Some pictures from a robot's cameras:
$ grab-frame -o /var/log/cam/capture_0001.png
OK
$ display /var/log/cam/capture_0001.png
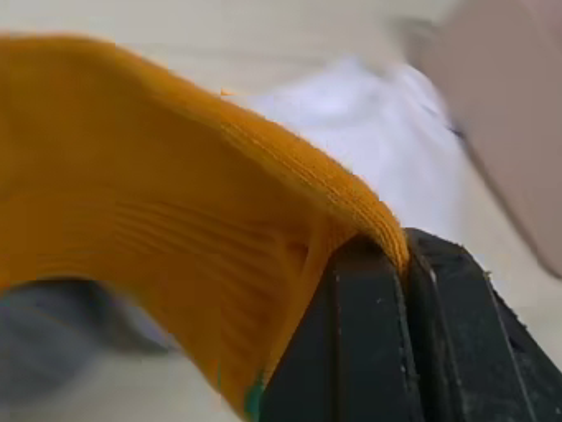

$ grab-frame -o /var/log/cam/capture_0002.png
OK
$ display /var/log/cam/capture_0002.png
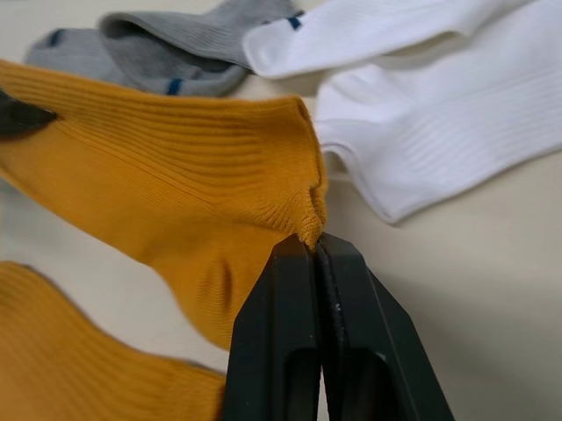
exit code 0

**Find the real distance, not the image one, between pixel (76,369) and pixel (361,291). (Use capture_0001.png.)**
About 15.9 cm.

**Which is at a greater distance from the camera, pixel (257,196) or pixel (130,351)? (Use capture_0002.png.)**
It would be pixel (130,351).

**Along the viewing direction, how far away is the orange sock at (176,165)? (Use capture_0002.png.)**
Looks like 14.2 cm.

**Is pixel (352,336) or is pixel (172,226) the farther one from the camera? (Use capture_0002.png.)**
Pixel (172,226), I'd say.

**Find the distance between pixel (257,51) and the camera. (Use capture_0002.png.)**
I'd say 20.8 cm.

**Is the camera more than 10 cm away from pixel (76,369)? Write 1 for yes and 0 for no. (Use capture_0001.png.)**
1

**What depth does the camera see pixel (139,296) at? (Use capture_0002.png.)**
15.8 cm, roughly.

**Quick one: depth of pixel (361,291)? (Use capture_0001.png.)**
Depth: 7.3 cm.

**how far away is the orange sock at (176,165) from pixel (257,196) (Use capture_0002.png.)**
4.0 cm or so.

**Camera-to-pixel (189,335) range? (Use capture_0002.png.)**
Its depth is about 14.0 cm.

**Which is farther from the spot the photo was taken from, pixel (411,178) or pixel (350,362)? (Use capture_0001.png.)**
That would be pixel (411,178).

